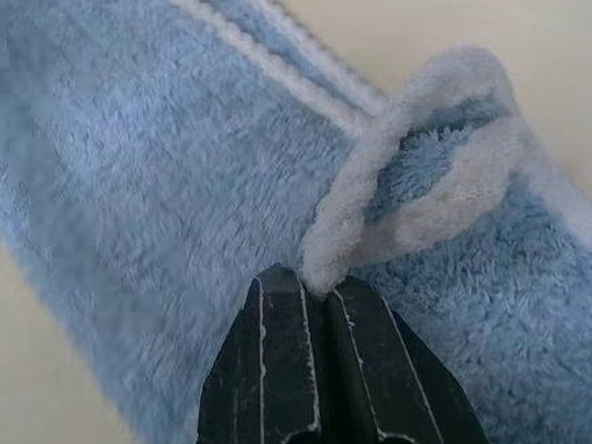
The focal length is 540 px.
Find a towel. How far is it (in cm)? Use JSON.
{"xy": [163, 142], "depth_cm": 13.5}
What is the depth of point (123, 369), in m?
0.11
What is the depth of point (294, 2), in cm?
16.5
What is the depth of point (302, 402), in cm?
6.0
